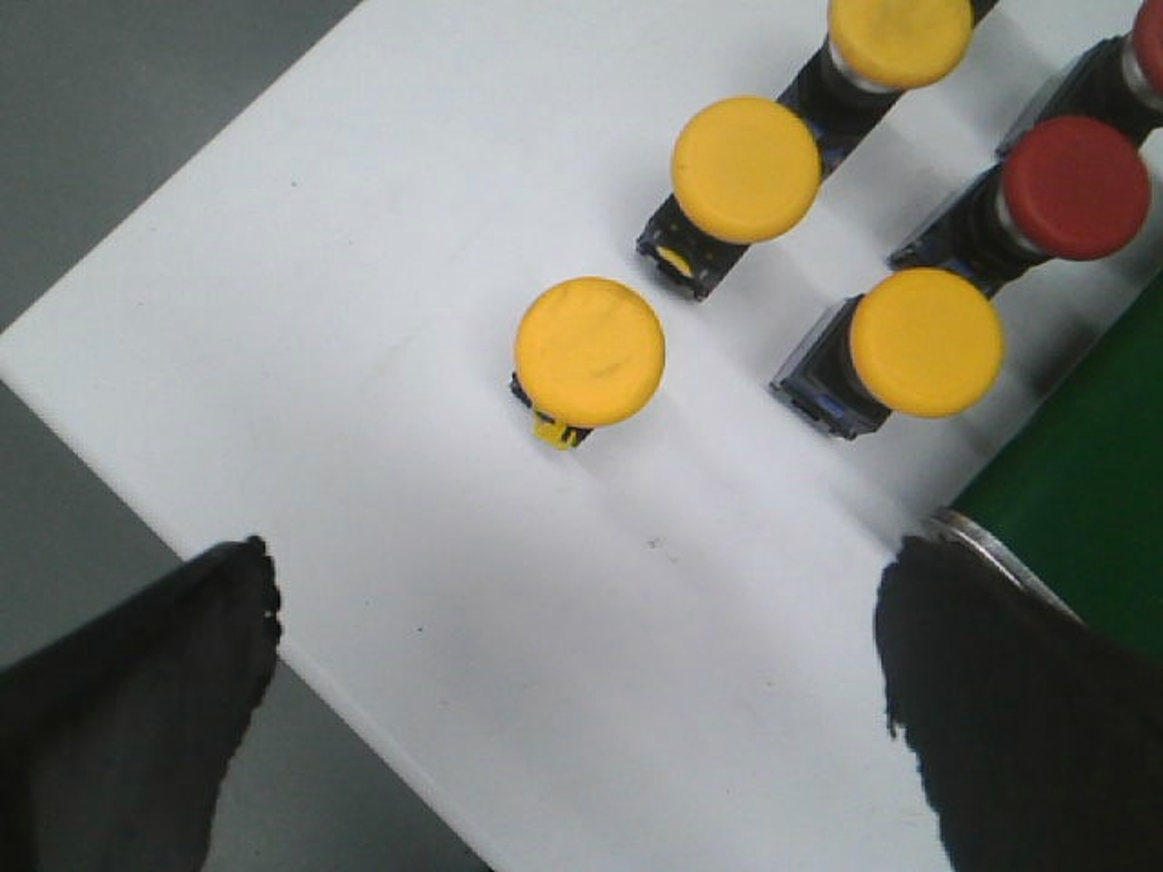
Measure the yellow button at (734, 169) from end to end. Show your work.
Real size ≈ 3.8 cm
Edge pixels: (673, 169), (820, 169)
Apparent size = 820 - 673 = 147 px
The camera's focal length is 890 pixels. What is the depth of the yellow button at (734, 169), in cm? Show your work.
Depth = focal length * real size / apparent size = 890 * 3.8 / 147 = 23.0 cm
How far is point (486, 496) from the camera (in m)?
0.289
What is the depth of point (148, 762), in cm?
7.6
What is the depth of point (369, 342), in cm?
29.3
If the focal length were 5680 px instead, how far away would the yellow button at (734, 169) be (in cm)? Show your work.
Depth = focal length * real size / apparent size = 5680 * 3.8 / 147 = 146.8 cm
